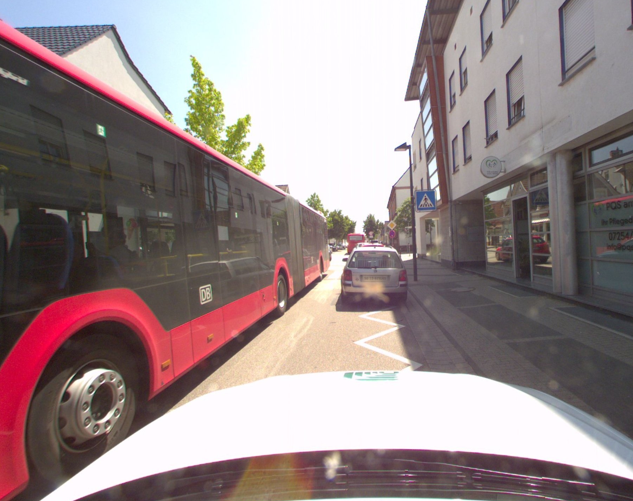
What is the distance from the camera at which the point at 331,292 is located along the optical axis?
1085 centimetres

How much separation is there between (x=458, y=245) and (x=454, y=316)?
9429 millimetres

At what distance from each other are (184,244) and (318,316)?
11.7ft

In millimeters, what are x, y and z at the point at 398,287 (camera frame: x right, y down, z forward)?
(1978, 872, 7899)

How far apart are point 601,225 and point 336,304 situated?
19.9ft

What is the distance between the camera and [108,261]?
3016mm

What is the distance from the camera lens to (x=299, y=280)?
31.5 ft

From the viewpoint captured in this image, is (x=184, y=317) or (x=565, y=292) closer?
(x=184, y=317)

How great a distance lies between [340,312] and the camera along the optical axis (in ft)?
25.8

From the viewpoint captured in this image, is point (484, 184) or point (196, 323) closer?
point (196, 323)

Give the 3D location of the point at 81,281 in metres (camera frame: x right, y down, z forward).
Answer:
(-1.80, 0.23, 2.98)

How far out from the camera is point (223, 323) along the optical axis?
474 cm

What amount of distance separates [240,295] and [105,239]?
2603 mm

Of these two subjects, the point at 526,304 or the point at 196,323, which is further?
the point at 526,304

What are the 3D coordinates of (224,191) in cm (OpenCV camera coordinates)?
(-127, -84, 513)

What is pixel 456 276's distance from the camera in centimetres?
1230

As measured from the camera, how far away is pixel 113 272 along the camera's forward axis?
10.0 ft

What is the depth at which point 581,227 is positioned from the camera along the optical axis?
6.43m

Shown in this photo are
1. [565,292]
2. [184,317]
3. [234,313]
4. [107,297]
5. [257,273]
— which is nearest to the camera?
[107,297]

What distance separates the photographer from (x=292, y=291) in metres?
8.67

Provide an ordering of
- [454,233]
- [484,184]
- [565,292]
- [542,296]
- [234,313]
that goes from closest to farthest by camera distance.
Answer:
[234,313] → [565,292] → [542,296] → [484,184] → [454,233]

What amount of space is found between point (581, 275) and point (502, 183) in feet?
15.1

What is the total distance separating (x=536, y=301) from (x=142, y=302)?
723 centimetres
